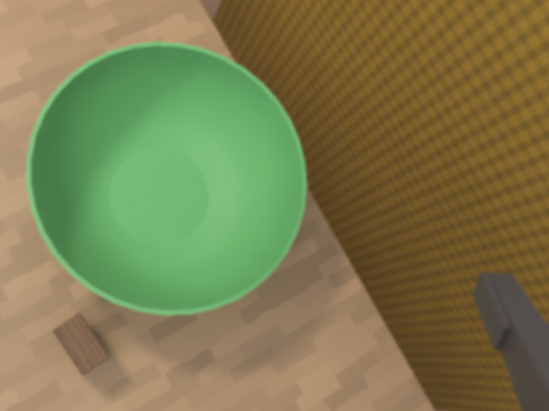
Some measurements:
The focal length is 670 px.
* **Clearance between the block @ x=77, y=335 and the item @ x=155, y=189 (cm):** 2.2 cm
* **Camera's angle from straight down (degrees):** 21 deg
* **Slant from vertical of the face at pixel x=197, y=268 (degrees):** 51 deg
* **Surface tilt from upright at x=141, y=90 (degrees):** 37 deg
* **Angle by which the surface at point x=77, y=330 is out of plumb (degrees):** 90 deg
